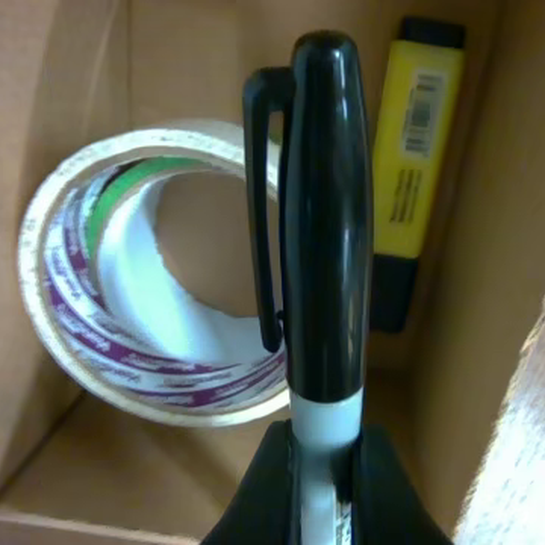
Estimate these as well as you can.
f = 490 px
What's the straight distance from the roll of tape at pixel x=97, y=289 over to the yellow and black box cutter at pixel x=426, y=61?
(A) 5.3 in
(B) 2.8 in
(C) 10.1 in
(A)
